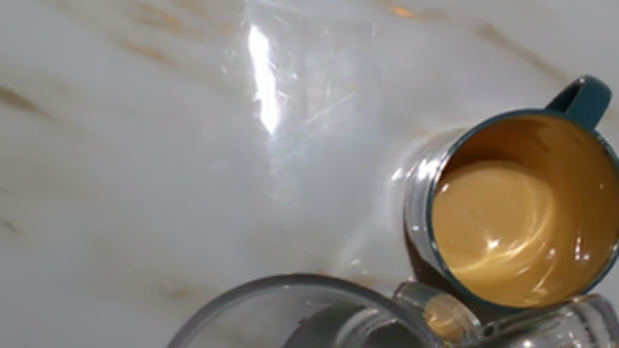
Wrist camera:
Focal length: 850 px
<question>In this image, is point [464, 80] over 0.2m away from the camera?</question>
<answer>yes</answer>
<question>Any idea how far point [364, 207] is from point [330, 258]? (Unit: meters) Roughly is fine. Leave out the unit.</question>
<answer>0.03</answer>
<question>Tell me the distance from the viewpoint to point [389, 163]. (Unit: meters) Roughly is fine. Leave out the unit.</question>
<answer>0.45</answer>
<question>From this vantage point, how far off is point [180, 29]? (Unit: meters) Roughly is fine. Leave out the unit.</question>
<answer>0.45</answer>
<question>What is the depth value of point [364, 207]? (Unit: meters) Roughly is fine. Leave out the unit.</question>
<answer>0.45</answer>
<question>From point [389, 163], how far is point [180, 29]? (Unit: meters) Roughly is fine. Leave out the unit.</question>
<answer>0.13</answer>
